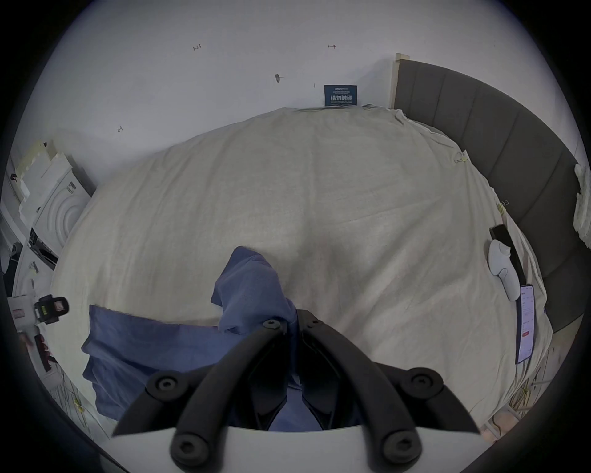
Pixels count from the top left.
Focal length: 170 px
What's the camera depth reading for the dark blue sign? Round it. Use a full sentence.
The depth of the dark blue sign is 27 inches.

